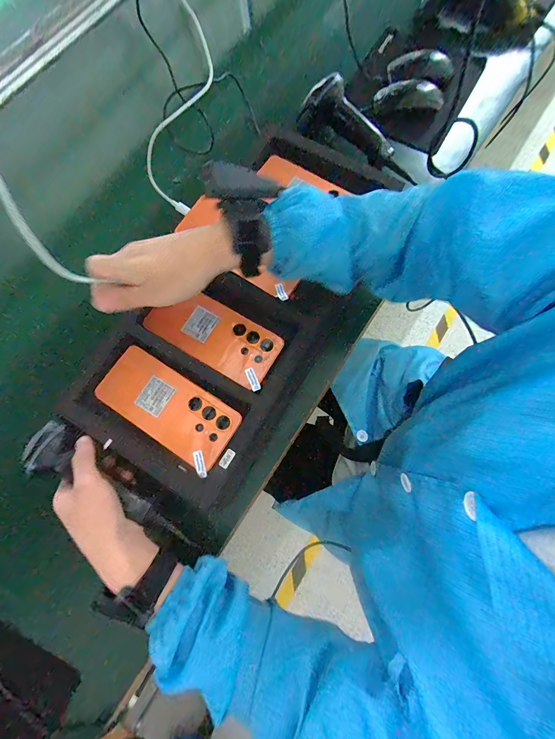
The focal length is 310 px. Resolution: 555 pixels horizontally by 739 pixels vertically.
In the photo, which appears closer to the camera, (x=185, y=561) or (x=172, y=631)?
(x=172, y=631)

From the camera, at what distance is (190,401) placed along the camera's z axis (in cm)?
37.1

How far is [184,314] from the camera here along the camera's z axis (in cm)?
40.2

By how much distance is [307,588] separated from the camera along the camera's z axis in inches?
38.03

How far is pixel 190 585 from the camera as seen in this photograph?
0.300 metres

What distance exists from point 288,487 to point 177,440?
0.289 meters

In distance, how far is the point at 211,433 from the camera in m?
0.361

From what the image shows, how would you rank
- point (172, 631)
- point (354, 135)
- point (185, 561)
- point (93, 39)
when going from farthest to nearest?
1. point (93, 39)
2. point (354, 135)
3. point (185, 561)
4. point (172, 631)

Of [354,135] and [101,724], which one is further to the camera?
[354,135]

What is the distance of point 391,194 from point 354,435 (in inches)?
14.45

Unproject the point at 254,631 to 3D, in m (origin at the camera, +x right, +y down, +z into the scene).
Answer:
(-0.022, 0.249, 0.298)

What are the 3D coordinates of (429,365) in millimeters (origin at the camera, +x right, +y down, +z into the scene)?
(264, -7, 545)

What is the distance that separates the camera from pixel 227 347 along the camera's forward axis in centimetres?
38.9

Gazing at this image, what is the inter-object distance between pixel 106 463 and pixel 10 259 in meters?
0.598

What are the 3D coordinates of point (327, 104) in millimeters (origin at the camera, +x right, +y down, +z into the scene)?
(77, -412, 487)

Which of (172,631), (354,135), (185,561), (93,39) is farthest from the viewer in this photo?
(93,39)

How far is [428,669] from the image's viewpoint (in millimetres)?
216

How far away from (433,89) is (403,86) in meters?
0.050

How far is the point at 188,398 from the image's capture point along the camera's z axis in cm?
37.2

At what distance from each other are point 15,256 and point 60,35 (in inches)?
17.33

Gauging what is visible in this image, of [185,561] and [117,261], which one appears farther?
[185,561]

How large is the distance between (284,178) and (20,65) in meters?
0.637

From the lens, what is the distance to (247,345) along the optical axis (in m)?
0.387
